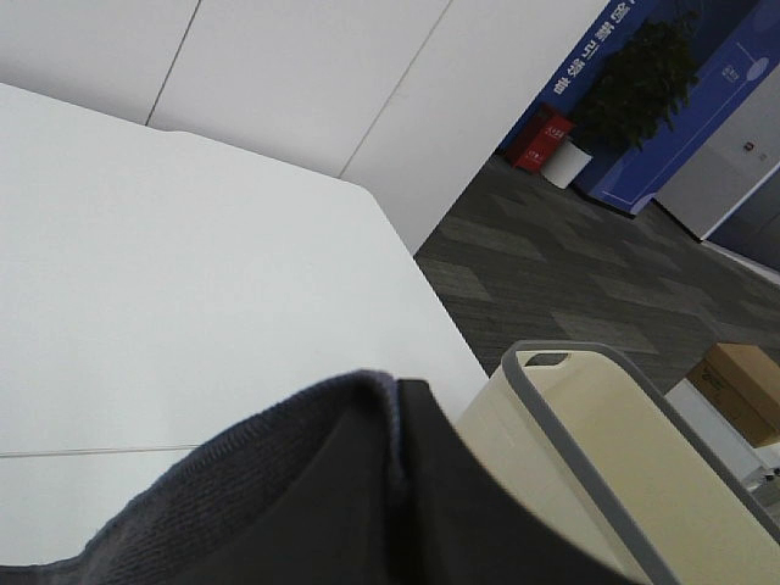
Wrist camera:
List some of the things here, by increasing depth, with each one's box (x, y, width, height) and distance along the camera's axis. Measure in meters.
1. beige plastic bin: [456, 341, 324, 244], 0.733 m
2. brown cardboard box: [687, 344, 93, 103], 1.772 m
3. potted green plant: [541, 12, 157, 176], 4.770 m
4. red box: [505, 104, 69, 69], 4.889 m

